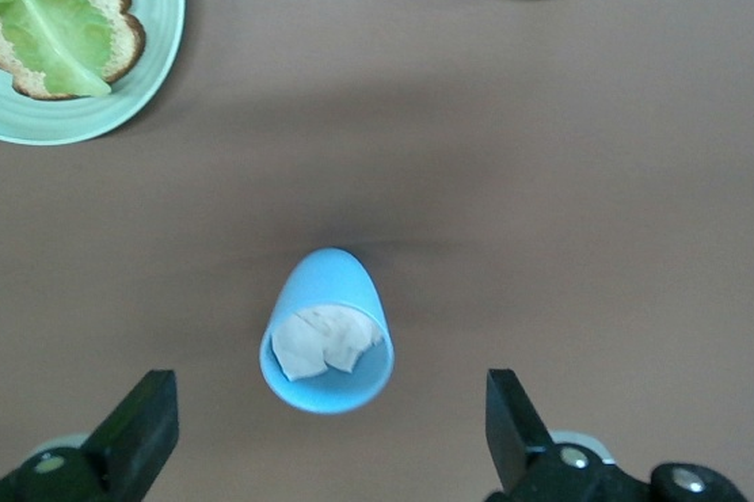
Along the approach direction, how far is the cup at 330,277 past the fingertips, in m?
Around 0.174 m.
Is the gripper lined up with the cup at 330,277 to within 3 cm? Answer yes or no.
Yes.
